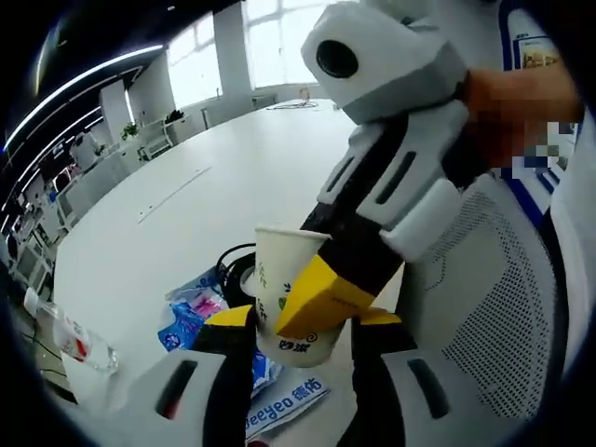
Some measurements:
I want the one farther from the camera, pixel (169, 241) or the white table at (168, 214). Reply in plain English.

the white table at (168, 214)

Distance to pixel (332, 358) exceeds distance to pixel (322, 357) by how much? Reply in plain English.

It's 73mm deeper.

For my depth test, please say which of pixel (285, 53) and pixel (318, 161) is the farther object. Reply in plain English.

Pixel (285, 53), it's more distant.

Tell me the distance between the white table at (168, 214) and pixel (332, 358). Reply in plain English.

Estimated: 443mm.

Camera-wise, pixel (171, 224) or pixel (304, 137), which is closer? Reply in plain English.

Pixel (171, 224) is closest.

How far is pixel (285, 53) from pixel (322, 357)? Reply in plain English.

Best guess: 2950mm.

